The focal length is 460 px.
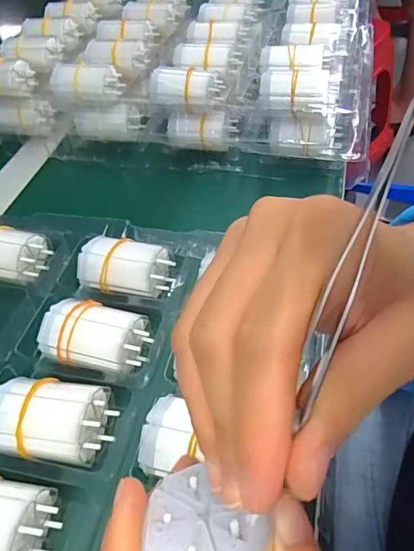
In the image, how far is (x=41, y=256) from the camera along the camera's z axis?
35.8 cm

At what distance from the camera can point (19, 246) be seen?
1.106 feet

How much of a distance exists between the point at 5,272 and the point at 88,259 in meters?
0.065

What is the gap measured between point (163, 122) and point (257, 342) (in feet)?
1.137

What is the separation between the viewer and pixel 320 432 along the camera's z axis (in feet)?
0.405

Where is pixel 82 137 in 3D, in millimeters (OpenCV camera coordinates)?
(-123, -138, 449)

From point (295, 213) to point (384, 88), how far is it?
1.368 metres

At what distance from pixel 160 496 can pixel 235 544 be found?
0.028 metres

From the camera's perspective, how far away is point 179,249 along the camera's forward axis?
1.125 ft

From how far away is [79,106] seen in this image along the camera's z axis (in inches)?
16.80

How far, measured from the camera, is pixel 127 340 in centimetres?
28.5

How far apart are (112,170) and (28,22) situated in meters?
0.207

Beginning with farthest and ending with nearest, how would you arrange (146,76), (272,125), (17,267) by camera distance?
(146,76) → (272,125) → (17,267)

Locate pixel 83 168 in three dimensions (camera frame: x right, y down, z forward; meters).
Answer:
(-0.120, -0.107, 0.447)

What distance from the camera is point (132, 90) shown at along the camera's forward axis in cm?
45.4

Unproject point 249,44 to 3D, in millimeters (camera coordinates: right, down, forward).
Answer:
(45, -245, 453)

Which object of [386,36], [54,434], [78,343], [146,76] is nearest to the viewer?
[54,434]

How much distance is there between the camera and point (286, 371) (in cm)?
11.5

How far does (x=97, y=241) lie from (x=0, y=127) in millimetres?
222

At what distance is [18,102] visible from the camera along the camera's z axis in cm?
45.2

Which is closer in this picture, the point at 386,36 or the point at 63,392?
the point at 63,392

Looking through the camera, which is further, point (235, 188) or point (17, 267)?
point (235, 188)

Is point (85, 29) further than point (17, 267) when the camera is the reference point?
Yes
